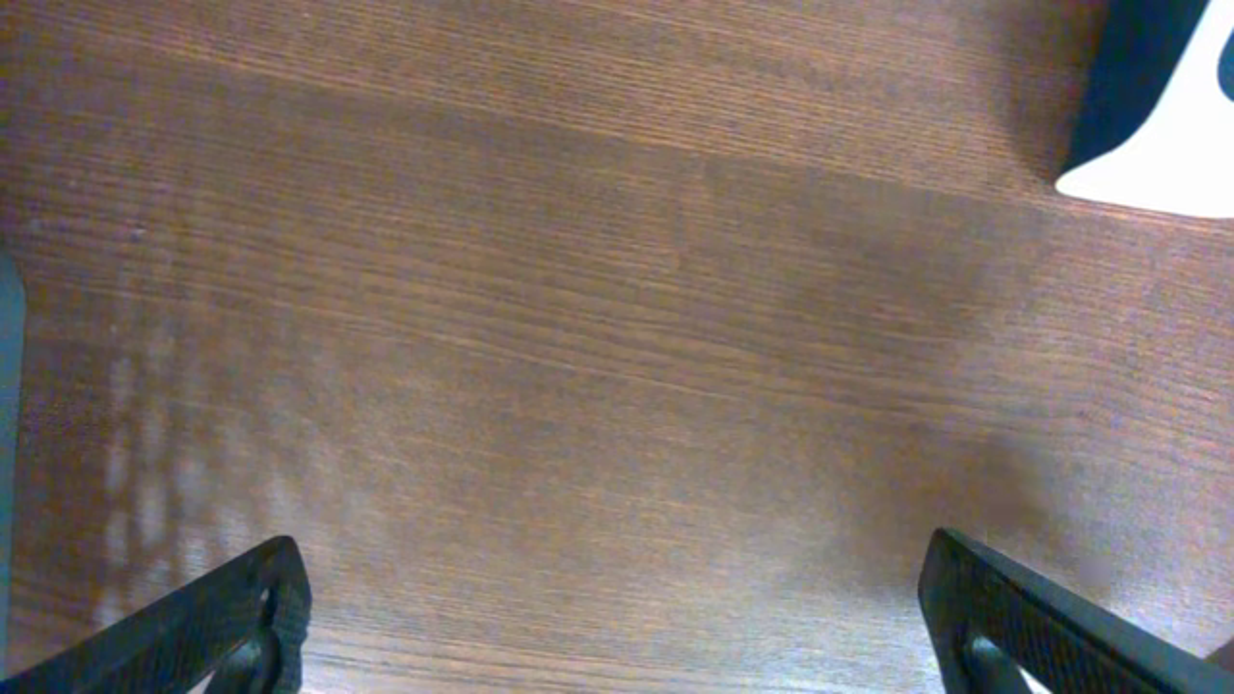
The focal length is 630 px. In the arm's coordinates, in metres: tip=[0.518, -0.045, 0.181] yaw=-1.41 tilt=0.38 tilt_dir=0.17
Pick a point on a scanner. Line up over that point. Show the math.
Scanner: at (1167, 164)
Spot straight below the gripper: (618, 388)
Error right in the image: about 0.201 m
Error up in the image: about 0.092 m
Image right, in the arm's axes = (cos(yaw), sin(yaw)) = (cos(-1.41), sin(-1.41)) = (0.160, -0.987)
Image up, in the arm's axes = (-sin(yaw), cos(yaw)) = (0.987, 0.160)
Move = error right * image right + error up * image up = 0.201 * (0.160, -0.987) + 0.092 * (0.987, 0.160) = (0.123, -0.184) m
Goal = tip + move = (0.518, -0.045) + (0.123, -0.184) = (0.641, -0.229) m
Length of the move = sqrt(0.123^2 + (-0.184)^2) = 0.221 m
Lined up before moving (within 0.02 m)? 0.221 >= 0.02, so no
